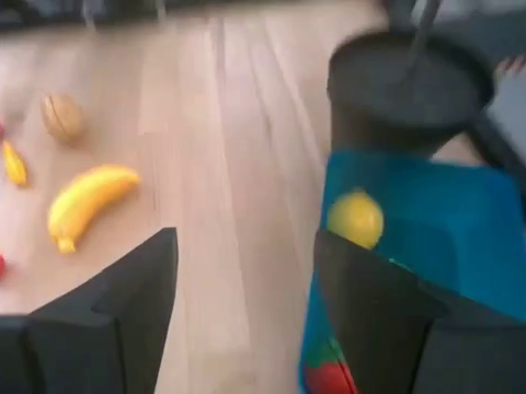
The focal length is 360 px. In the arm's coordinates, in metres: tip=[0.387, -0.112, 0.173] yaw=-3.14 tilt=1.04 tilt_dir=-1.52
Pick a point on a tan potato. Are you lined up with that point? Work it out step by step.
Tan potato: pixel (64, 116)
Spot straight below the gripper: (247, 384)
Offset right in the image ≈ -0.181 m
Offset up in the image ≈ 0.248 m
Image right, in the arm's axes = (cos(yaw), sin(yaw)) = (cos(-3.14), sin(-3.14)) = (-1.000, -0.002)
Image up, in the arm's axes = (-sin(yaw), cos(yaw)) = (0.002, -1.000)
Move = offset right × image right + offset up × image up = -0.181 × (-1.000, -0.002) + 0.248 × (0.002, -1.000) = (0.181, -0.248) m
Goal = tip + move = (0.387, -0.112) + (0.181, -0.248) = (0.568, -0.360) m
Length of the move = √(0.181² + (-0.248)²) = 0.307 m
Lined up (within 0.02 m)? 0.307 ≥ 0.02, so no
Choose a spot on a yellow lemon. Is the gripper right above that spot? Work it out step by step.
Yellow lemon: pixel (356, 218)
Spot straight below the gripper: (247, 384)
Offset right in the image ≈ 0.088 m
Offset up in the image ≈ 0.103 m
Image right, in the arm's axes = (cos(yaw), sin(yaw)) = (cos(-3.14), sin(-3.14)) = (-1.000, -0.002)
Image up, in the arm's axes = (-sin(yaw), cos(yaw)) = (0.002, -1.000)
Move = offset right × image right + offset up × image up = 0.088 × (-1.000, -0.002) + 0.103 × (0.002, -1.000) = (-0.088, -0.103) m
Goal = tip + move = (0.387, -0.112) + (-0.088, -0.103) = (0.299, -0.215) m
Length of the move = √((-0.088)² + (-0.103)²) = 0.135 m
Lined up (within 0.02 m)? 0.135 ≥ 0.02, so no
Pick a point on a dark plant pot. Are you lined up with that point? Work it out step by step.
Dark plant pot: pixel (400, 114)
Spot straight below the gripper: (247, 384)
Offset right in the image ≈ 0.120 m
Offset up in the image ≈ 0.155 m
Image right, in the arm's axes = (cos(yaw), sin(yaw)) = (cos(-3.14), sin(-3.14)) = (-1.000, -0.002)
Image up, in the arm's axes = (-sin(yaw), cos(yaw)) = (0.002, -1.000)
Move = offset right × image right + offset up × image up = 0.120 × (-1.000, -0.002) + 0.155 × (0.002, -1.000) = (-0.120, -0.155) m
Goal = tip + move = (0.387, -0.112) + (-0.120, -0.155) = (0.267, -0.267) m
Length of the move = √((-0.120)² + (-0.155)²) = 0.196 m
Lined up (within 0.02 m)? 0.196 ≥ 0.02, so no
